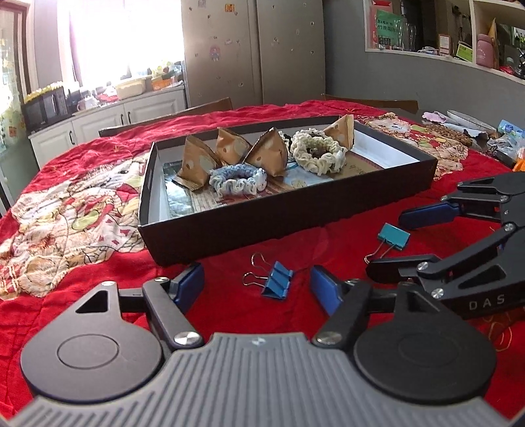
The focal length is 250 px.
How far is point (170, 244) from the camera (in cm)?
16.9
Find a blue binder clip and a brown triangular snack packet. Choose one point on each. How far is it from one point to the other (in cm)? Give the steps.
Blue binder clip: at (276, 285), depth: about 15.5 cm
Brown triangular snack packet: at (268, 154), depth: about 26.1 cm
Gap in the image plane: about 10.9 cm
Depth gap = 26.1 - 15.5 = 10.6 cm
Total distance = sqrt(gap in the image plane^2 + depth gap^2) = sqrt(10.9^2 + 10.6^2) = 15.2 cm
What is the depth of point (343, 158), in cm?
27.6
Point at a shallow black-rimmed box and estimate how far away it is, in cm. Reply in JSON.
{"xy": [190, 237], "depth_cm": 17.2}
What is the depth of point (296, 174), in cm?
28.4
